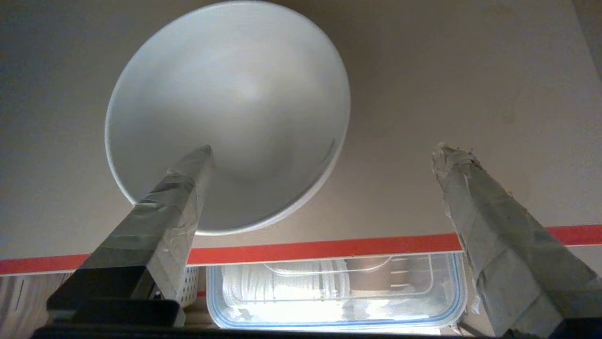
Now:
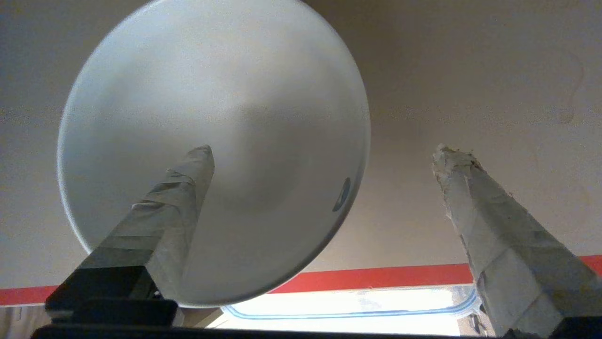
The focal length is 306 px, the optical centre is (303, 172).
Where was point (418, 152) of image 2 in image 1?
[393, 144]
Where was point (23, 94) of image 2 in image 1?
[59, 92]
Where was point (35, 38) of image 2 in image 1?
[75, 48]
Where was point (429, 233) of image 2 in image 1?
[402, 210]
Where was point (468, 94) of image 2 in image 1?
[433, 99]
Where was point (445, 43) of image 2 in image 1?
[415, 60]
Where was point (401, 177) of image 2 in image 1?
[378, 164]
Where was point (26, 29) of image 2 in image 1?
[68, 41]
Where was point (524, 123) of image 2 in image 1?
[478, 122]
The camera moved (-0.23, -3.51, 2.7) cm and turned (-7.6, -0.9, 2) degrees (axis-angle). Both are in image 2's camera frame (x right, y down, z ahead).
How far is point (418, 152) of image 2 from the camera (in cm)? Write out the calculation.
In image 1: (393, 144)
Lens distortion: small
With the camera's turn undone = (393, 144) rotated by (7.6, 0.9, -2) degrees = (399, 99)
Shift in y = 99 - 152 = -53 px
Pixels from centre = 99 - 172 = -73 px
Depth = (focal length · move down - pixels from centre · move ahead) / shift = (306 · (-3.51) - (-73) · 2.7) / (-53) = (-1074.06 - (-197.1)) / (-53) = -876.96 / (-53) = 16.5 cm
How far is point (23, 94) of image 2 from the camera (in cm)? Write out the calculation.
In image 1: (59, 92)
Lens distortion: too large to triangulate
Depth by eye ≈ 20.5 cm
